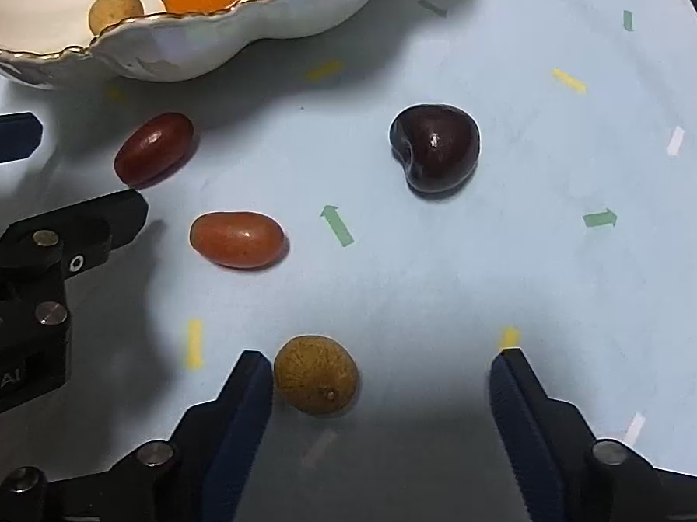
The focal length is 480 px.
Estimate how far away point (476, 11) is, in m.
0.195
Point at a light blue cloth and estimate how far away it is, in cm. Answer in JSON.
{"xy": [380, 521], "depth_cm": 12.1}
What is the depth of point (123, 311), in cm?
14.6
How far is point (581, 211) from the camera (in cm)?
15.6
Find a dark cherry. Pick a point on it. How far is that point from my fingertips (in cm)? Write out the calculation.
Where the fingertips would meet: at (384, 366), depth ≈ 12.9 cm
Dark cherry: at (436, 139), depth ≈ 14.7 cm
Forward = object depth - fingertip depth = 14.7 - 12.9 = 1.8 cm
Right of the fingertips ≈ 1.6 cm
Down from the fingertips ≈ -6.6 cm
Distance = √(forward² + right² + down²) = √(1.8² + 1.6² + (-6.6)²) = 7.0 cm
